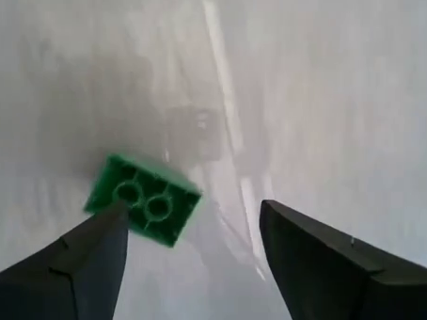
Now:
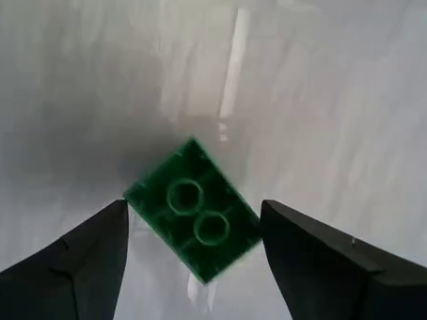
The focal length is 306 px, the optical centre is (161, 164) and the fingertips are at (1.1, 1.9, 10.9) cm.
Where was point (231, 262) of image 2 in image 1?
[182, 227]
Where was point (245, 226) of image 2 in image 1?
[184, 196]
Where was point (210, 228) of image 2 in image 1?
[158, 208]
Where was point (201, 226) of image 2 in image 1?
[150, 210]
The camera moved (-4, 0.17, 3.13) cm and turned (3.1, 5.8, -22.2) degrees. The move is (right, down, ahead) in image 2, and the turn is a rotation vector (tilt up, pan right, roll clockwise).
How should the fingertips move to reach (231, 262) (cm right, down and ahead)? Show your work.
Same point in image 1: (182, 227)
Lens distortion: small
With the camera's turn undone = (182, 227) rotated by (-3.1, -5.8, 22.2) degrees = (123, 242)
Disparity in x = 123 - 231 = -108 px
Pixels from centre = 123 - 161 = -38 px
Depth = (focal length * move right - pixels from centre * move ahead) / disparity = (306 * (-4) - (-38) * 3.13) / (-108) = (-1224 - (-118.94)) / (-108) = -1105.06 / (-108) = 10.2 cm
Right of the camera = (x - centre x) * depth / focal length = (231 - 161) * 10.2 / 306 = 2.3 cm
Down from the camera = (y - centre y) * depth / focal length = (262 - 164) * 10.2 / 306 = 3.3 cm
From the fingertips = (right, down, depth) - fingertips = (2.3, 3.3, 10.2) - (1.1, 1.9, 10.9) = (1.2, 1.4, -0.7) cm
Between the fingers? maybe
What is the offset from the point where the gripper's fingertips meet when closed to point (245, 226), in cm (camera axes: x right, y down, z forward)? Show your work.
Same point in image 1: (184, 196)
Lens distortion: small
With the camera's turn undone = (184, 196) rotated by (-3.1, -5.8, 22.2) degrees = (137, 213)
Disparity in x = 137 - 245 = -108 px
Pixels from centre = 137 - 161 = -24 px
Depth = (focal length * move right - pixels from centre * move ahead) / disparity = (306 * (-4) - (-24) * 3.13) / (-108) = (-1224 - (-75.12)) / (-108) = -1148.88 / (-108) = 10.6 cm
Right of the camera = (x - centre x) * depth / focal length = (245 - 161) * 10.6 / 306 = 2.9 cm
Down from the camera = (y - centre y) * depth / focal length = (226 - 164) * 10.6 / 306 = 2.1 cm
From the fingertips = (right, down, depth) - fingertips = (2.9, 2.1, 10.6) - (1.1, 1.9, 10.9) = (1.8, 0.2, -0.3) cm
Between the fingers? yes
